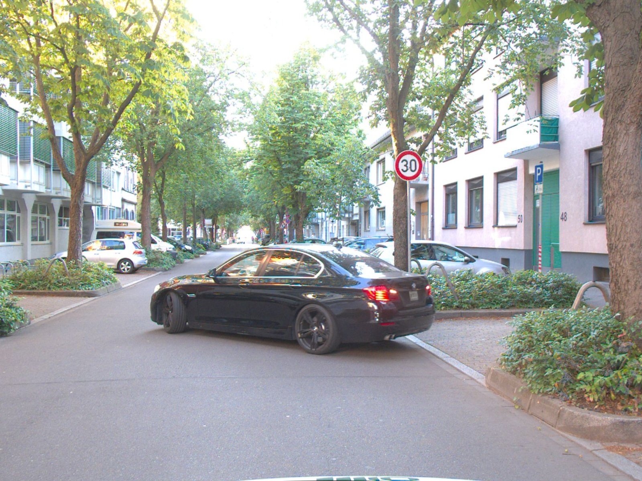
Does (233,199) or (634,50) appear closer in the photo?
(634,50)

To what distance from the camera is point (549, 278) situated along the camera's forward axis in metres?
13.8

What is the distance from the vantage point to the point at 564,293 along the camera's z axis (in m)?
13.0

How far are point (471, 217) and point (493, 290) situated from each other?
14714 millimetres

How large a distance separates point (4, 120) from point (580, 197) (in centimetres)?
2111

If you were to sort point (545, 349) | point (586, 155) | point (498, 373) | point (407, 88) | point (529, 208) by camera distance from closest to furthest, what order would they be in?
point (545, 349) → point (498, 373) → point (407, 88) → point (586, 155) → point (529, 208)

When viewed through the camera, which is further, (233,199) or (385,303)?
(233,199)

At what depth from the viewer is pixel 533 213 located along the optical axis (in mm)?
21549

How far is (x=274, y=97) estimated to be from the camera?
31.1m

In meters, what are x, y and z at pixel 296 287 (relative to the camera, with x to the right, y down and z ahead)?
(-0.34, 0.63, 8.95)

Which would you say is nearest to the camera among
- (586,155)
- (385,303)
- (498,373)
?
(498,373)

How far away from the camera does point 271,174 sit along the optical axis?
1914 inches

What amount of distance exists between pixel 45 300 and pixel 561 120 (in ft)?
49.2

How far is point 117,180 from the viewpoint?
179 feet

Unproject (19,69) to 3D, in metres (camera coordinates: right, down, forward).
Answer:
(-5.26, -2.86, 11.42)

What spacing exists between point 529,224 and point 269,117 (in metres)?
18.9

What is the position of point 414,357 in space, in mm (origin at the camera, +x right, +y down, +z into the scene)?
(1244, 1484, 8576)

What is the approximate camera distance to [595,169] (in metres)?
17.5

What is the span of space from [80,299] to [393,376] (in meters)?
11.9

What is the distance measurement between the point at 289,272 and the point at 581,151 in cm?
1158

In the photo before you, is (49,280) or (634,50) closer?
(634,50)

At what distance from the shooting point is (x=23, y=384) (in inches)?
275

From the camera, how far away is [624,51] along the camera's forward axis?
226 inches
